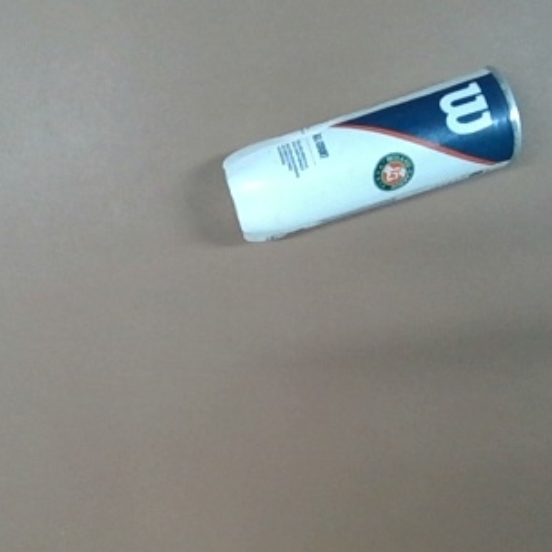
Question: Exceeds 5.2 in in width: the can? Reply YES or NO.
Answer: NO

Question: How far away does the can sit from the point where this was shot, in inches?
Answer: 19.8 in

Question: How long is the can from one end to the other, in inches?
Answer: 8.3 in

